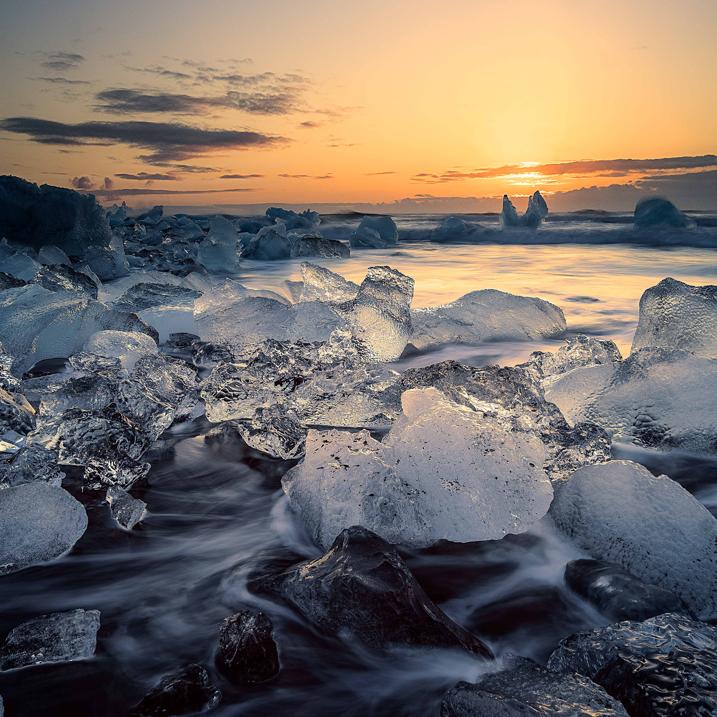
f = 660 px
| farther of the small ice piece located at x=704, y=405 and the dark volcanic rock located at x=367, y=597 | The small ice piece. |
